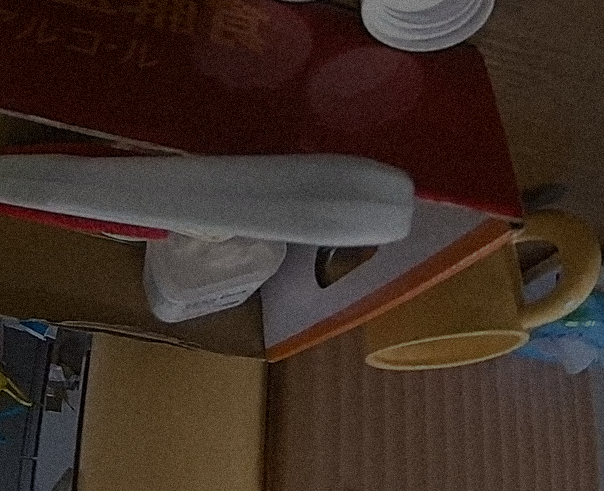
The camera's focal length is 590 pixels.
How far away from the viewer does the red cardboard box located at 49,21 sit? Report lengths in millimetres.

129 millimetres

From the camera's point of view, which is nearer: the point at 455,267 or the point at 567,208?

The point at 455,267

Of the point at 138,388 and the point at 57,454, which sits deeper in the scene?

The point at 57,454

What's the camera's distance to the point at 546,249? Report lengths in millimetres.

404 millimetres

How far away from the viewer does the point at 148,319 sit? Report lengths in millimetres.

341 millimetres

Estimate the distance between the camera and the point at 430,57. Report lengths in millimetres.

186 millimetres

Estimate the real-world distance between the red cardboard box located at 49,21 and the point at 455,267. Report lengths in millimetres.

154 millimetres

